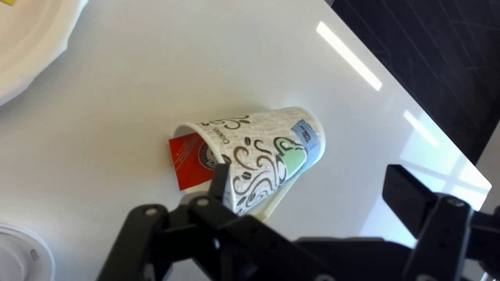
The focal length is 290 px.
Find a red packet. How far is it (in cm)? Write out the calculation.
Location: (191, 162)
Edges: (186, 135), (200, 184)
Size in pixels = sqrt((200 - 186)**2 + (184 - 135)**2) = 51 px
Actual size ~ 4.7 cm
Depth = focal length * actual size / size in pixels = 290 * 4.7 / 51 = 26.7 cm
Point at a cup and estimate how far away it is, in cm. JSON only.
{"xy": [266, 153], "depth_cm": 21.1}
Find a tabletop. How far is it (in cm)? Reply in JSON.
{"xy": [136, 74], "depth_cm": 21.9}
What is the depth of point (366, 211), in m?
0.424
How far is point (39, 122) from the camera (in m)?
0.195
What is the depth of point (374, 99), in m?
0.367
